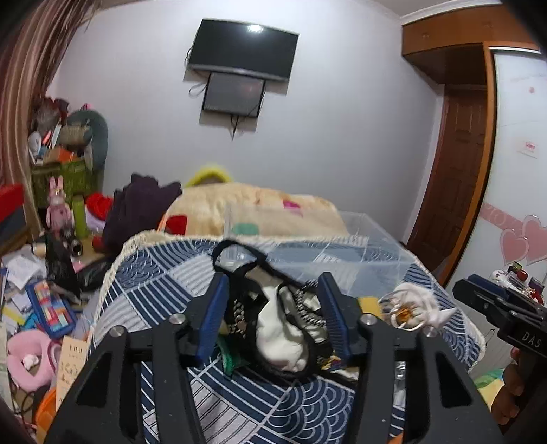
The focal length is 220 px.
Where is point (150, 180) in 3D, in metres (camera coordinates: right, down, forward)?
(-0.525, -0.179, 0.809)

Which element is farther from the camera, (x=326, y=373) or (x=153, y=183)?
(x=153, y=183)

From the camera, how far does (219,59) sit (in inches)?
45.07

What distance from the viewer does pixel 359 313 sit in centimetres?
7.8

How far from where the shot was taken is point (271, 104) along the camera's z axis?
1421 millimetres

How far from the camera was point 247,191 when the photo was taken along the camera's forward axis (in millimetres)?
870

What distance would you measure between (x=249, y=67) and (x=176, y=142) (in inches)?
29.36

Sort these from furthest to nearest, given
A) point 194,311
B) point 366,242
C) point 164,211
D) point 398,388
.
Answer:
point 164,211
point 366,242
point 398,388
point 194,311

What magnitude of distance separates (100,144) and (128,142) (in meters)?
0.23

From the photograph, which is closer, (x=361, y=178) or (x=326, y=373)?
(x=326, y=373)

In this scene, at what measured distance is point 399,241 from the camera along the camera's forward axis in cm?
227.8

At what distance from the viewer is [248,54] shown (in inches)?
46.07

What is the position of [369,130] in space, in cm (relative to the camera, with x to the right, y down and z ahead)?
(84.0, -80.5, 164.6)

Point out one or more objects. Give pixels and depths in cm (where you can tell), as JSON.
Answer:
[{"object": "clear bin", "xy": [330, 249]}, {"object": "bed", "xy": [161, 298], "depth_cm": 23.3}, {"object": "black strap", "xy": [238, 258]}, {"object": "white garment", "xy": [281, 333], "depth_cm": 17.6}]

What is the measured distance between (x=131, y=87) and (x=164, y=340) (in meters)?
1.79

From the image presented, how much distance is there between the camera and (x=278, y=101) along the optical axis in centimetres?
141.7

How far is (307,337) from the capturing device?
0.551ft

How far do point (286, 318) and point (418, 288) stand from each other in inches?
6.33
